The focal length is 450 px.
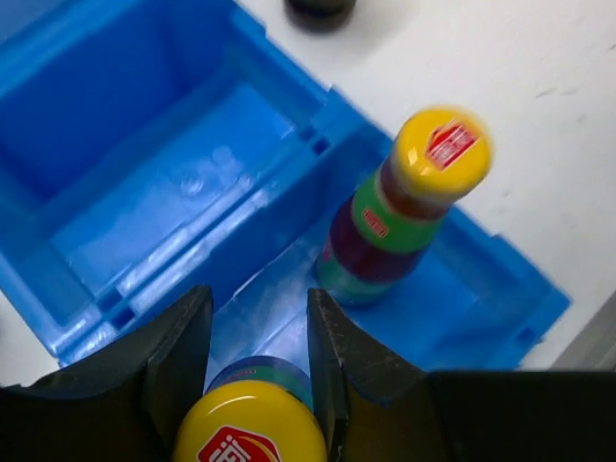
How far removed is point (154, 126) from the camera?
1.197ft

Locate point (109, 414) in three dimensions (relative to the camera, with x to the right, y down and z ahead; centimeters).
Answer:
(-2.7, 2.4, 5.8)

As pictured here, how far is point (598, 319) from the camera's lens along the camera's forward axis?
1.136 feet

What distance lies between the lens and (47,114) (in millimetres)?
280

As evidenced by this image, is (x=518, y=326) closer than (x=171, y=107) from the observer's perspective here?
Yes

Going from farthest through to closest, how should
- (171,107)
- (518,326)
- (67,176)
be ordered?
(171,107)
(67,176)
(518,326)

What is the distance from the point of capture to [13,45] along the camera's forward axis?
380 millimetres

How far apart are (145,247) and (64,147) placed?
91 millimetres

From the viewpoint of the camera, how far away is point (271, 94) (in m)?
0.37

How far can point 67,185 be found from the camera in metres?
0.34

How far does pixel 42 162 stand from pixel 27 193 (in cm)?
2.8

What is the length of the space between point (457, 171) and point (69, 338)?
0.610 ft

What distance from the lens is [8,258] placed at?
0.716 ft

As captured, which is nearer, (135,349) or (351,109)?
(135,349)

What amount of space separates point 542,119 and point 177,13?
306mm

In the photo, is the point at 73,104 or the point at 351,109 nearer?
the point at 351,109

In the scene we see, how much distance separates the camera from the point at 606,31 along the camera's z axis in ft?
1.42

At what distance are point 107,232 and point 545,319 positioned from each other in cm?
29.2

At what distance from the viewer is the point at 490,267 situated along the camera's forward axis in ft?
1.01

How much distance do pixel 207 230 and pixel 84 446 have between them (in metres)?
0.18

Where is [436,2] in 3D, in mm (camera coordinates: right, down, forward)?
(117, -209, 429)

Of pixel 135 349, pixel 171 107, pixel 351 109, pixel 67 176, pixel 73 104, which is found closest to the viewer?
pixel 135 349

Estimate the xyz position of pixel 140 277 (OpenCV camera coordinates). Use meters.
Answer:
(-0.083, 0.023, 0.218)
